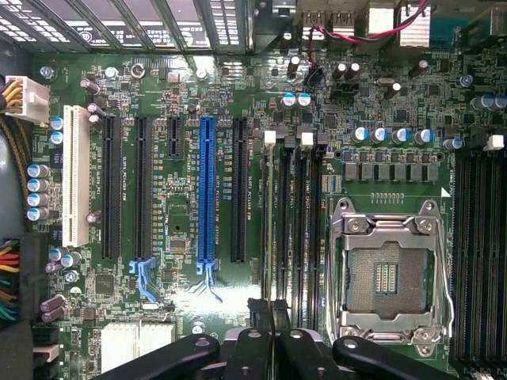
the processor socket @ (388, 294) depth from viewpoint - 0.200 meters
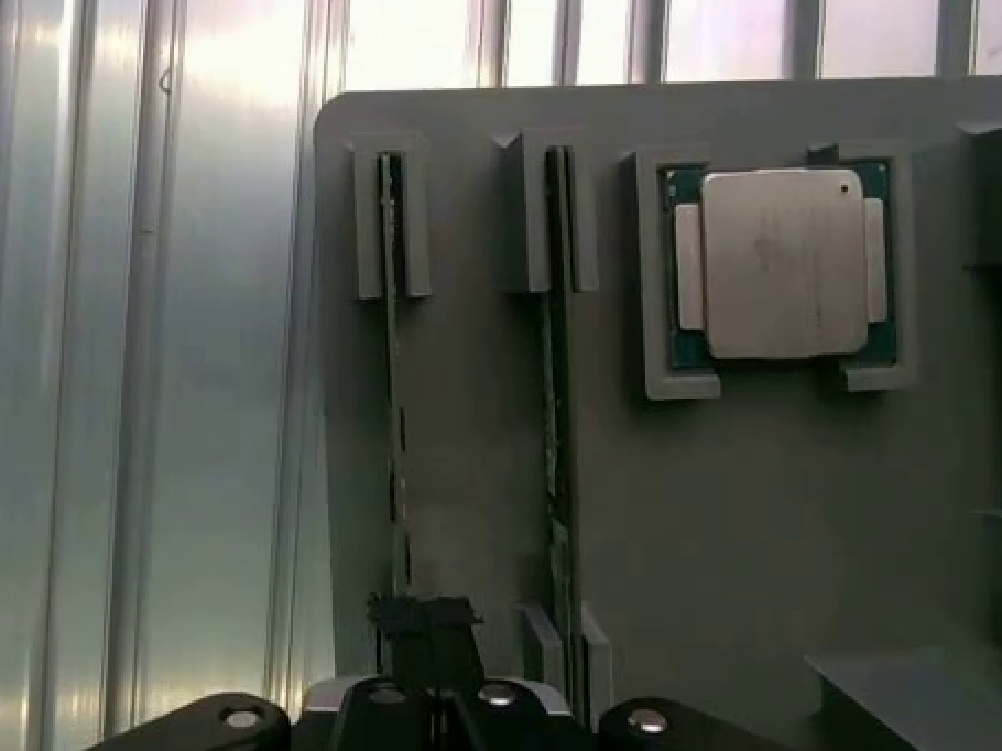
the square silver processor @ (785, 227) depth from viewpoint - 0.195 meters
